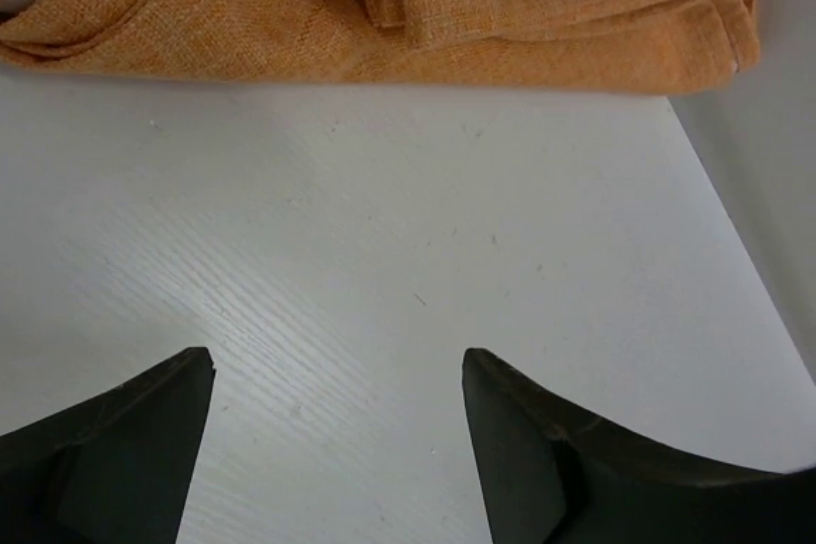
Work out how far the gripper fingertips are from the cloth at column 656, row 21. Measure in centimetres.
28.5 centimeters
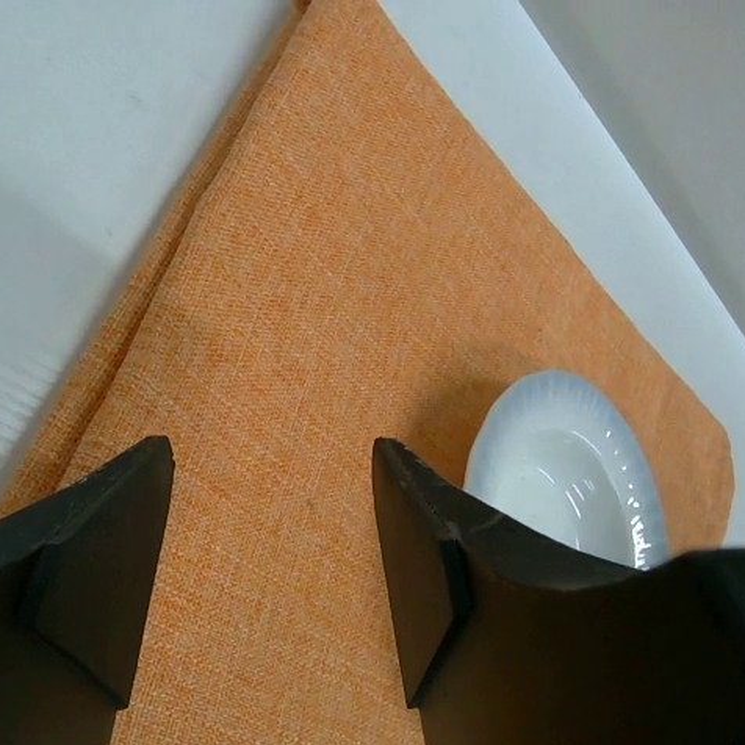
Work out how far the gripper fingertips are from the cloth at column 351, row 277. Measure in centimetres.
13.1 centimeters
